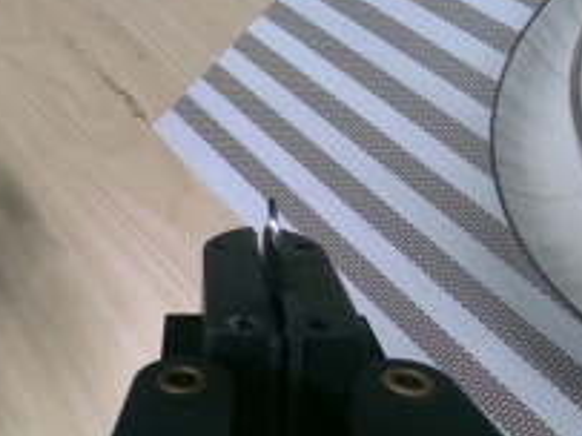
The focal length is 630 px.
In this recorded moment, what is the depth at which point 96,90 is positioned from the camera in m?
0.351

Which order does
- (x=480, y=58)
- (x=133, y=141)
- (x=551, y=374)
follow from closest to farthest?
1. (x=551, y=374)
2. (x=480, y=58)
3. (x=133, y=141)

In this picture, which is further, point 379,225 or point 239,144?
point 239,144

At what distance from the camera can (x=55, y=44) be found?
37.7 cm

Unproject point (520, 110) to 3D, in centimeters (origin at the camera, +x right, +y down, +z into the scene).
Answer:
(8.0, -3.8, 23.7)

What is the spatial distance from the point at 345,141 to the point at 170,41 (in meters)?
0.125

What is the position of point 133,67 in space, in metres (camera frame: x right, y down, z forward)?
(-0.090, -0.086, 0.348)

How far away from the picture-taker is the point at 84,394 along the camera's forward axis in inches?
11.22

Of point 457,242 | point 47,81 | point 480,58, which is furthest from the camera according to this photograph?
point 47,81

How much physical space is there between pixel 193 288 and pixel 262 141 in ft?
0.254

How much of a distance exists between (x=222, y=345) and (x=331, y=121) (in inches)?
8.99

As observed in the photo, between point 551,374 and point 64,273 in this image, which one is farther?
point 64,273

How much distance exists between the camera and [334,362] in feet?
0.252

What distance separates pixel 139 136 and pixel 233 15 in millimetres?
82

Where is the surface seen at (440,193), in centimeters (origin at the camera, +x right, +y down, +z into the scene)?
(5.9, -1.0, 26.7)

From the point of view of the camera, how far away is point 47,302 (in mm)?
310

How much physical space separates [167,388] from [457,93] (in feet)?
0.785

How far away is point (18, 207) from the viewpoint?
13.36 inches

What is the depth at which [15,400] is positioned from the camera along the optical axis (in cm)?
29.5

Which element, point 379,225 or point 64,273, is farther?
point 64,273

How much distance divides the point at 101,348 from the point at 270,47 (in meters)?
0.173

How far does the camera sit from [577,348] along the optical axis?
0.233 m

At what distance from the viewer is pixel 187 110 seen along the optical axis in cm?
32.4
